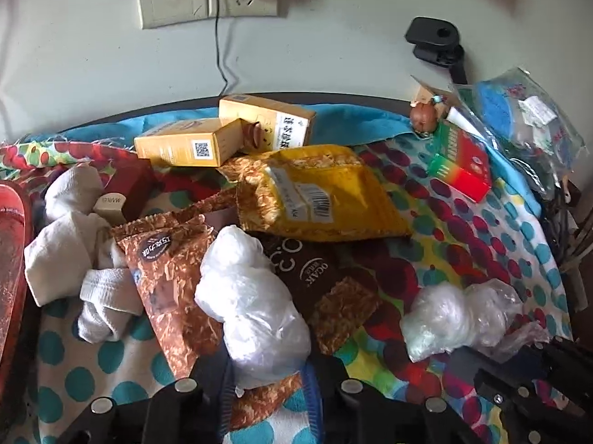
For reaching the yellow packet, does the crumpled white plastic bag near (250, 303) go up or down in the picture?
Up
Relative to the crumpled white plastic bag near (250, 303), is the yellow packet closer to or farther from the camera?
Farther
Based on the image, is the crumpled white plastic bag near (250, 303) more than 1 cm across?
Yes
